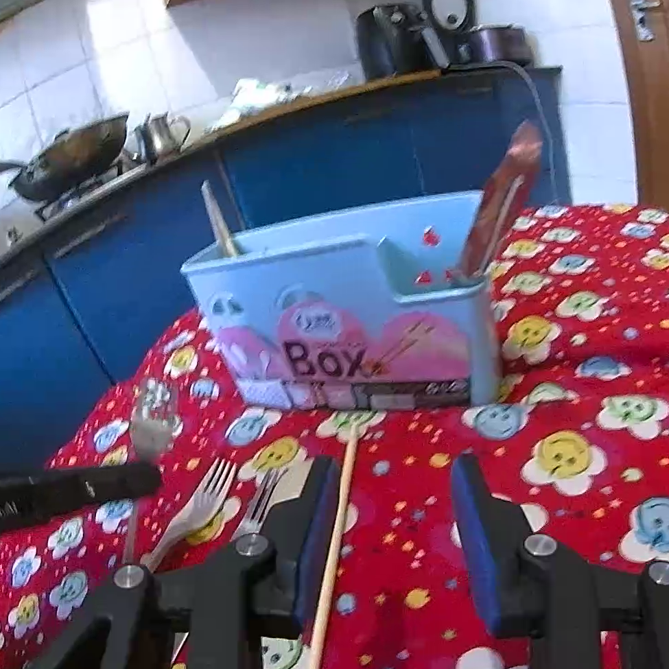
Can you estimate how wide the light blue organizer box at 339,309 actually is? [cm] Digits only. 12.8
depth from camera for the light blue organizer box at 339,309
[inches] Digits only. 8.9
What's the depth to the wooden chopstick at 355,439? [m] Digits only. 0.234
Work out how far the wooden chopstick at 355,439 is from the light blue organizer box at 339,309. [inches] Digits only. 2.9
